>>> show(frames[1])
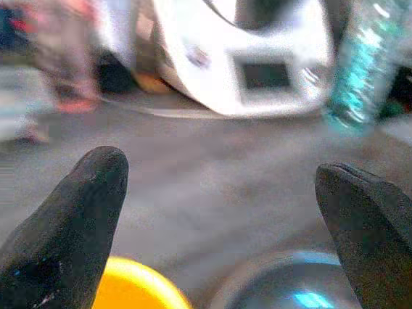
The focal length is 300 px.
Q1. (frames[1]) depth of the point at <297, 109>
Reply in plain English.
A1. From where the picture was taken, the point at <297, 109> is about 474 millimeters away.

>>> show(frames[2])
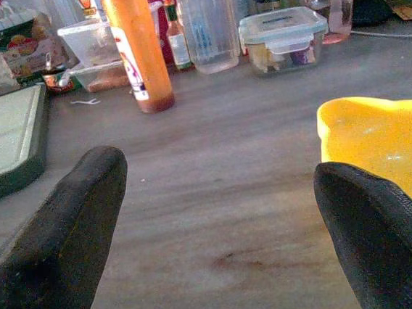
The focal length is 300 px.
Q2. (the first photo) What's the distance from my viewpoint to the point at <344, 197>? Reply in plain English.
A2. The z-distance from the camera to the point at <344, 197> is 86 millimeters.

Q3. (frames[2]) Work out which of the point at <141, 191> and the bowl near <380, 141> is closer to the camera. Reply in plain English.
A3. Measured from the camera, the closer of the point at <141, 191> and the bowl near <380, 141> is the bowl near <380, 141>.

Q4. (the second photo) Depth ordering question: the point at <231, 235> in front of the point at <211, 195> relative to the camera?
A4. yes

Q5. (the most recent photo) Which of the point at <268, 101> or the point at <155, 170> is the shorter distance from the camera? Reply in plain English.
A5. The point at <268, 101> and the point at <155, 170> differ in depth, and the closer of them is the point at <155, 170>.

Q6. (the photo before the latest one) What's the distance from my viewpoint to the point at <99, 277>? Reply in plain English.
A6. Seen from the camera, the point at <99, 277> lies at a depth of 80 millimeters.

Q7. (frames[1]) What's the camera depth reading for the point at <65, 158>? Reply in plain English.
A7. The distance from the camera to the point at <65, 158> is 337 millimeters.

